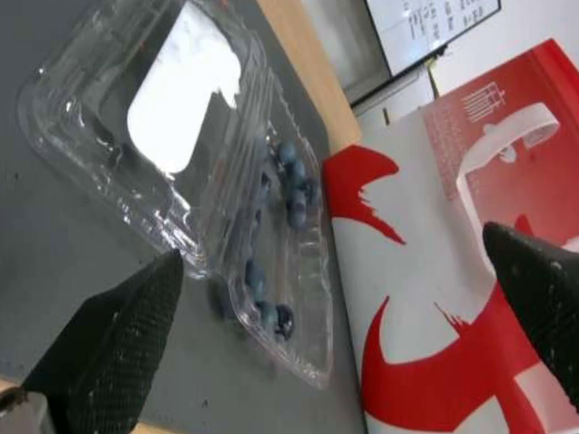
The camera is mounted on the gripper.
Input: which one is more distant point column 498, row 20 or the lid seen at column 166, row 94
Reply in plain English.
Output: Ranking point column 498, row 20 and the lid seen at column 166, row 94 by depth, the farther comes out as point column 498, row 20.
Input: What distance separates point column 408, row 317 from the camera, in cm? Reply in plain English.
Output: The distance between the lens and point column 408, row 317 is 36.7 centimeters.
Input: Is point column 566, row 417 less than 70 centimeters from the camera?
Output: Yes
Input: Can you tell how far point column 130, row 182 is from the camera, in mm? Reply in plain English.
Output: Point column 130, row 182 is at a depth of 170 millimeters.
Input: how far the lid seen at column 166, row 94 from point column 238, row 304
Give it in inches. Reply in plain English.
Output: Taking depth into account, the lid seen at column 166, row 94 and point column 238, row 304 are 4.0 inches apart.
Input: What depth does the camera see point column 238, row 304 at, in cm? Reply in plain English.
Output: The distance between the lens and point column 238, row 304 is 21.2 centimeters.
